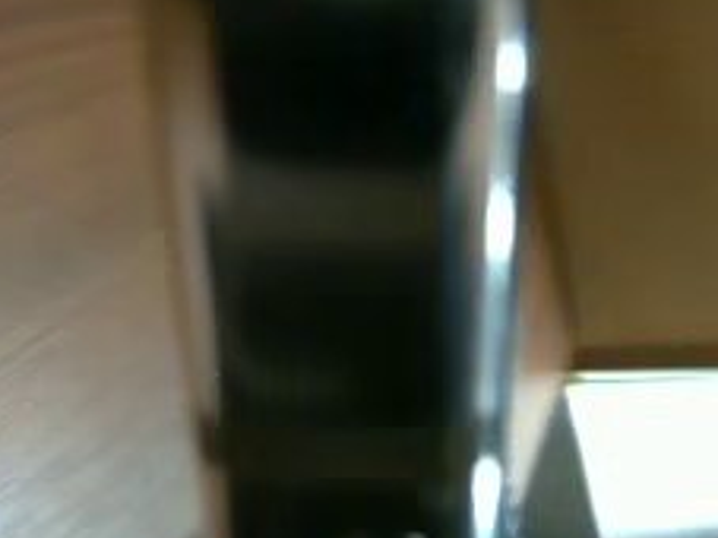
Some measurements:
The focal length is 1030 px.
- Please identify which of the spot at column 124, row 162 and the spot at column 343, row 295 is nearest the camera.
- The spot at column 343, row 295.
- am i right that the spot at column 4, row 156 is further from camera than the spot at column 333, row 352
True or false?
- True.
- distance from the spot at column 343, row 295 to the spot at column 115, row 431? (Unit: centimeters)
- 28.1 centimeters.
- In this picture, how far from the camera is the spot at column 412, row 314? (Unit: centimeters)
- 6.2 centimeters.
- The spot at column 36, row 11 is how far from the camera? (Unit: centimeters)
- 31.2 centimeters.
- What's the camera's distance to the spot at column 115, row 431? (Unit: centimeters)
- 32.8 centimeters.
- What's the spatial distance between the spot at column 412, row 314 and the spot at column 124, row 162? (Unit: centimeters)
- 29.6 centimeters.
